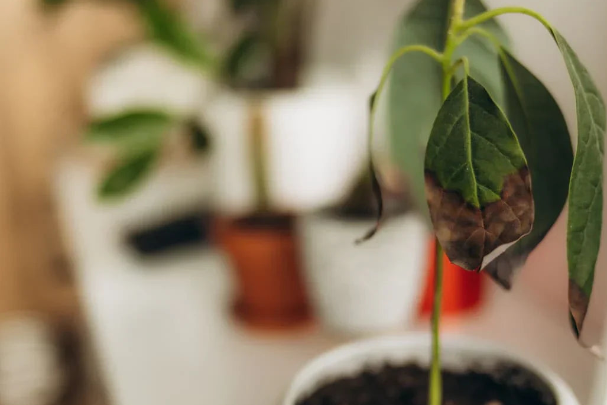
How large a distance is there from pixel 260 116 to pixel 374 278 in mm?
224

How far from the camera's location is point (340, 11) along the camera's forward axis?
0.99m

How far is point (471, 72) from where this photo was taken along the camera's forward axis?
1.47ft

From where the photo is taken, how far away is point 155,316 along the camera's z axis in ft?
2.54

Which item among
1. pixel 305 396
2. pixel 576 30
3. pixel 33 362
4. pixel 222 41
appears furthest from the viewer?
pixel 33 362

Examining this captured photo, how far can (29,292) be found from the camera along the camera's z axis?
1.58 metres

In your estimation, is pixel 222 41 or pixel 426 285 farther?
pixel 222 41

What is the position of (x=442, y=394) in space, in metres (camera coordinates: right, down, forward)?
(0.09, 0.13, 0.43)

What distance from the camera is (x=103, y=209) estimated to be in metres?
1.06

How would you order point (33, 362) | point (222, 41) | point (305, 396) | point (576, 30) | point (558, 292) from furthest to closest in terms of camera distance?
point (33, 362), point (222, 41), point (558, 292), point (576, 30), point (305, 396)

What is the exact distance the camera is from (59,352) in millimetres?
1492

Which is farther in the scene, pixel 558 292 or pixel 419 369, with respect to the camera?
pixel 558 292

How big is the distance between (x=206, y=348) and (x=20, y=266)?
3.35ft

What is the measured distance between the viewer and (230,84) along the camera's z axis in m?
0.88

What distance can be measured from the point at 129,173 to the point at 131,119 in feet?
0.23

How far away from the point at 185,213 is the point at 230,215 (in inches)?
12.2

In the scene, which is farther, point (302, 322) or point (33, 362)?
point (33, 362)

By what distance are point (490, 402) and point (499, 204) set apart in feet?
0.59

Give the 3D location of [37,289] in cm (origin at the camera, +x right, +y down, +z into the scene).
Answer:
(-66, 21, 158)

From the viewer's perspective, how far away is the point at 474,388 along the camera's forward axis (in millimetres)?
435

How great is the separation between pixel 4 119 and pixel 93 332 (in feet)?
2.84

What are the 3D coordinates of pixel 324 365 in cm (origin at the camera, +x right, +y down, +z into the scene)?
(1, 11, 44)

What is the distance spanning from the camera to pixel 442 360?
18.0 inches
